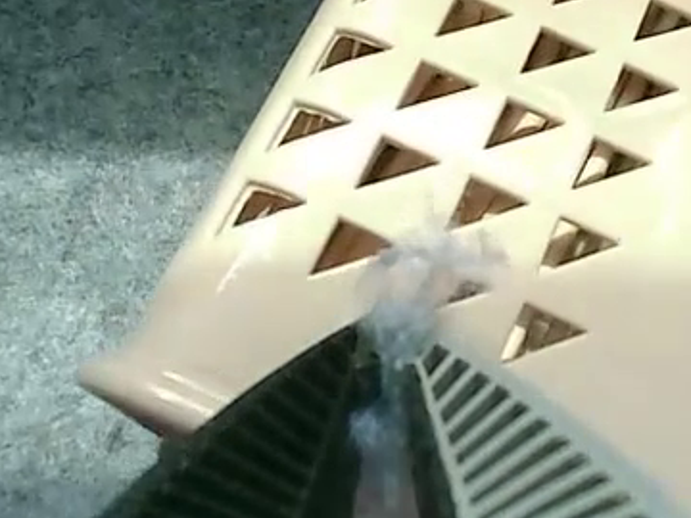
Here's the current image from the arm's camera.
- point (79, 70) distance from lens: 23.0cm.
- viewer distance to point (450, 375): 12.4cm.
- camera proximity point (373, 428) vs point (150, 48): Point (373, 428).
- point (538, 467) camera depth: 10.0cm.
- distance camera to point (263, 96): 22.8cm.
